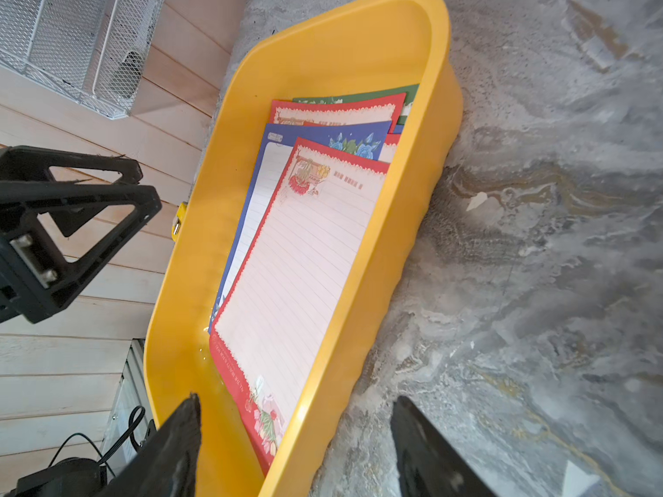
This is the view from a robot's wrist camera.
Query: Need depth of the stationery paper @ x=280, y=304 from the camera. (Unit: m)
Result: 0.28
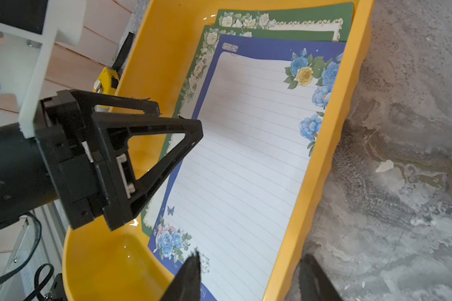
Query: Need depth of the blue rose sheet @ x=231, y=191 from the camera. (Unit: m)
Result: 0.25
